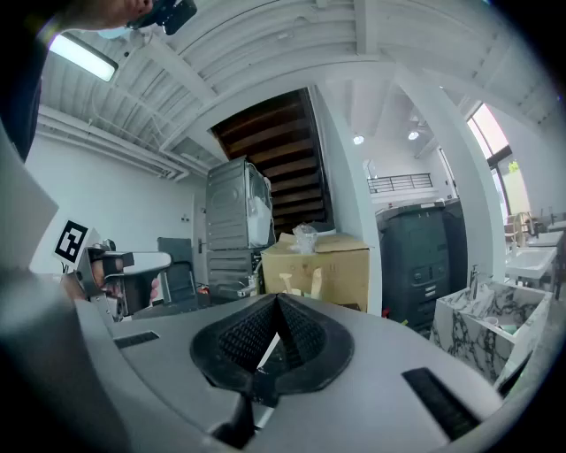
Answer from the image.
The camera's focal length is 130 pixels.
please estimate depth for point (247, 202) Answer: 1.1 meters
depth from camera for point (174, 132) Answer: 1.2 meters
depth from camera for point (245, 197) Answer: 1.1 meters
How far away does point (395, 183) sit from the point where this was shot? Answer: 3.5 meters
